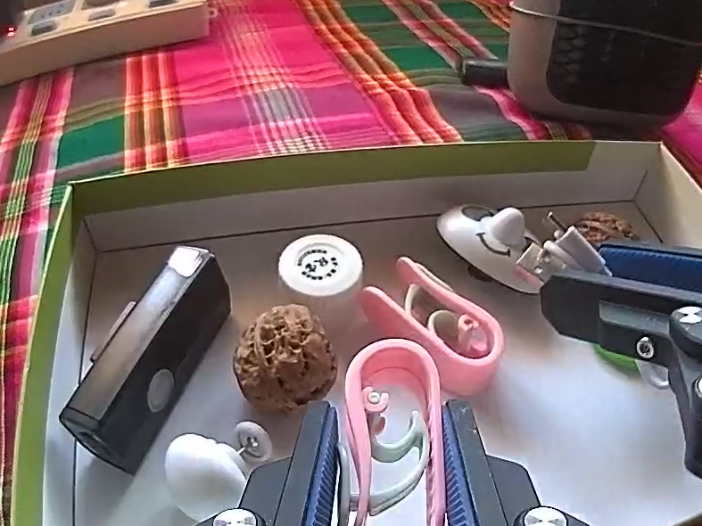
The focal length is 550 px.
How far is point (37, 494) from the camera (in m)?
0.108
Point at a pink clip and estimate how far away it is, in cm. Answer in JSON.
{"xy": [391, 385], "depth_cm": 12.4}
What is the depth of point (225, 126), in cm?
25.1
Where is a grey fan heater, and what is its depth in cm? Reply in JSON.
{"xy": [618, 2], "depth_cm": 22.9}
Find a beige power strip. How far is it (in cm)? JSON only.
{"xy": [47, 37], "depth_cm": 27.5}
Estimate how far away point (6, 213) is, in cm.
20.3
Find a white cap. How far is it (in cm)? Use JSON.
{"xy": [321, 269], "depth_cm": 17.1}
